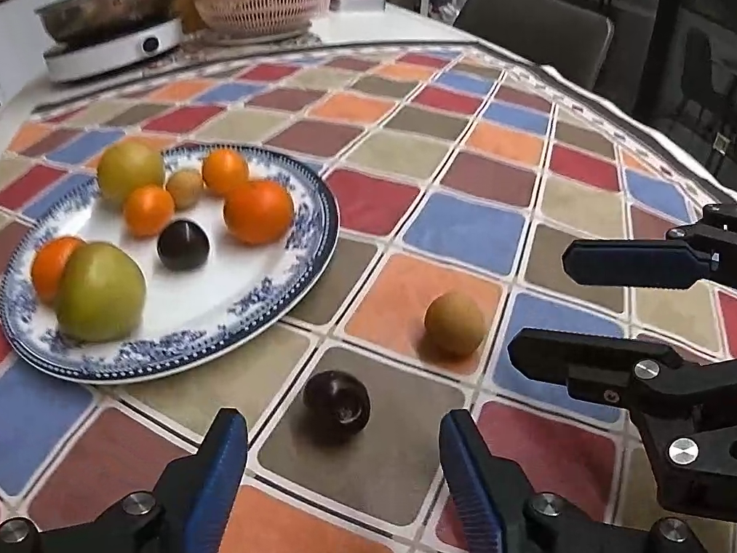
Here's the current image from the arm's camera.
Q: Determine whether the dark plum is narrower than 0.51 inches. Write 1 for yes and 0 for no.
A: 0
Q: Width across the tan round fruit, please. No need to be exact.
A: Roughly 1 inch.
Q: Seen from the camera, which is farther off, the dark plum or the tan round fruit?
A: The tan round fruit.
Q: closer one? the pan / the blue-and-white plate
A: The blue-and-white plate.
